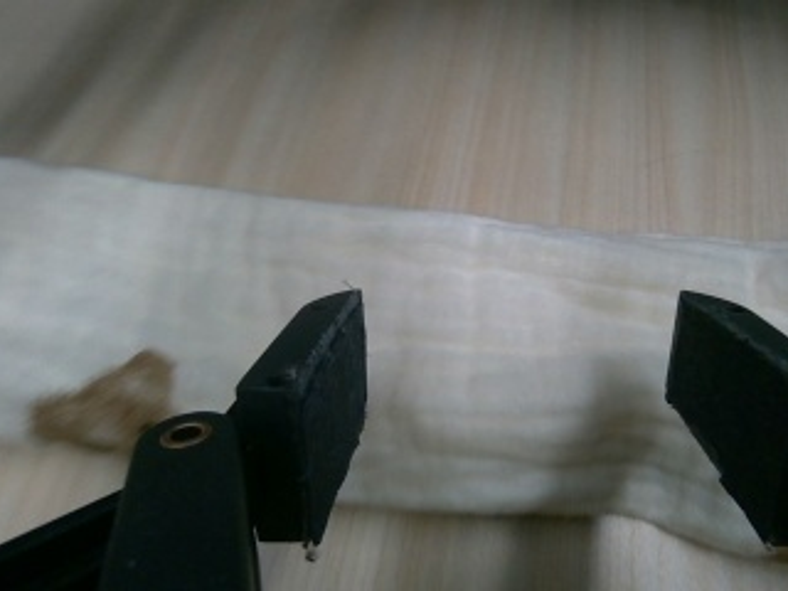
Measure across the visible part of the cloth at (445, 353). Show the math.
Physical size ~ 8.1 cm
Edges: (432, 508), (458, 214)
Size in pixels = sqrt((458 - 432)**2 + (508 - 214)**2) = 295 px
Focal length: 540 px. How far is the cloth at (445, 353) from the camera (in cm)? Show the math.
Distance = focal length * physical size / size in pixels = 540 * 8.1 / 295 = 14.8 cm
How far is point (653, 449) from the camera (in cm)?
13.0
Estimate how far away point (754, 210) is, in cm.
16.6
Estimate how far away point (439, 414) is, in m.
0.131
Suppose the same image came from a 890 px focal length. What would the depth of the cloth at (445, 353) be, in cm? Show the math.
Distance = focal length * physical size / size in pixels = 890 * 8.1 / 295 = 24.4 cm
